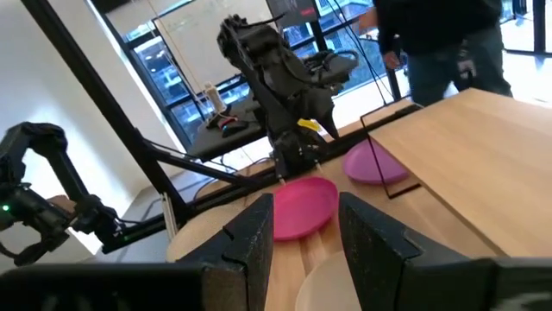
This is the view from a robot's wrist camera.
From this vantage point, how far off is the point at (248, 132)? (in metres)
1.126 m
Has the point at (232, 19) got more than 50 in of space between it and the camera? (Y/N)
N
